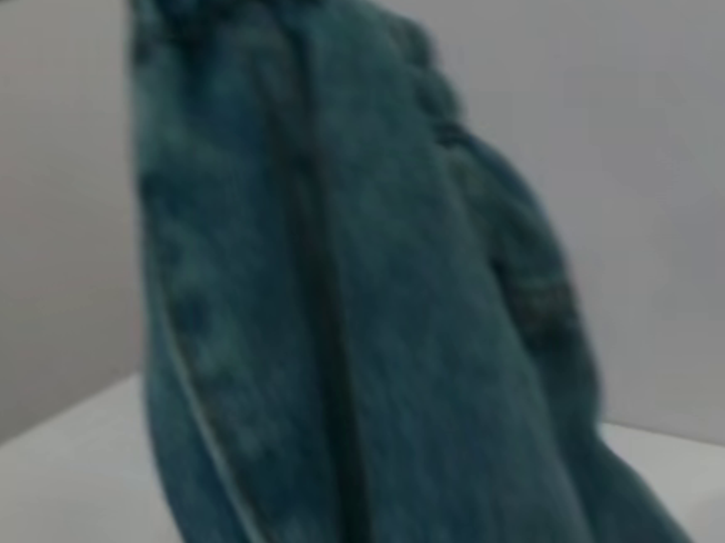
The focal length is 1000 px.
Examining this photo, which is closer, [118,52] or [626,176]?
[626,176]

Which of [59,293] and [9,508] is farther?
[59,293]

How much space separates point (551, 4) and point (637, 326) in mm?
143

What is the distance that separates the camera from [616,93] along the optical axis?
396 mm

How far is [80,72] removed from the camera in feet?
2.167

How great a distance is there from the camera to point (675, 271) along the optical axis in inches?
16.27

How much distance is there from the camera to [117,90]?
64.2 cm

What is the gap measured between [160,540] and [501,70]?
0.277 metres

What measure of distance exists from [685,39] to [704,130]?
35 millimetres

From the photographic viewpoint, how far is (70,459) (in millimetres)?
626

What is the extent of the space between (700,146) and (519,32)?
0.088 metres

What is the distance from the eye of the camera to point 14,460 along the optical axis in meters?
0.650

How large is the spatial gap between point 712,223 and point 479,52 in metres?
0.121

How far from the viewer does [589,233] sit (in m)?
0.435

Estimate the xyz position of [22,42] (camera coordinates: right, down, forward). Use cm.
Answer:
(-23.5, -15.9, 69.2)

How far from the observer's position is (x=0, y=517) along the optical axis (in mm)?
576

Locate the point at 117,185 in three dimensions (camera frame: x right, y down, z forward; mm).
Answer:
(-168, -59, 687)

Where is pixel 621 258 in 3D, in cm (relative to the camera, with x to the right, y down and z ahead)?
(11.0, -0.6, 43.0)

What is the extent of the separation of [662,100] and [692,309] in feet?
0.293

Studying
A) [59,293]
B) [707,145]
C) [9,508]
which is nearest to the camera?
[707,145]

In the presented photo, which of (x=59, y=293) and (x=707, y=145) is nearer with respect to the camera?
(x=707, y=145)

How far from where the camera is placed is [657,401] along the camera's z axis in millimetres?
451

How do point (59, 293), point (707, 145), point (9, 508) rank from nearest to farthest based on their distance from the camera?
point (707, 145) < point (9, 508) < point (59, 293)
